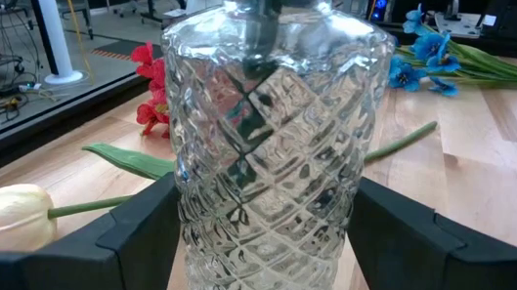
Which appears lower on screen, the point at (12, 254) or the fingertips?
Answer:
In the picture, the point at (12, 254) appears lower than the fingertips.
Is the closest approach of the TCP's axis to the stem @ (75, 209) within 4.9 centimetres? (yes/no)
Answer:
no
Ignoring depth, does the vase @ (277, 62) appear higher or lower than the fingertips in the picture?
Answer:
The vase @ (277, 62) is higher in the picture.
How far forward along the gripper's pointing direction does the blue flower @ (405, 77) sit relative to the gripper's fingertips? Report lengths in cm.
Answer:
24.4 centimetres or so.
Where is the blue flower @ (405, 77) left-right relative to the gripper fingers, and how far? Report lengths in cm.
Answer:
17.5 centimetres right, roughly.
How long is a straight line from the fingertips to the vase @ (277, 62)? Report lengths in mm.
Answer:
I estimate 59 millimetres.
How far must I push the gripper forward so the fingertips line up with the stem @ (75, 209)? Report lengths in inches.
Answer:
1.6 inches along the approach axis.
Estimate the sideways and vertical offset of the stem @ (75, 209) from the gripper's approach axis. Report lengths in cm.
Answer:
It's 9.1 centimetres left and 3.7 centimetres down.
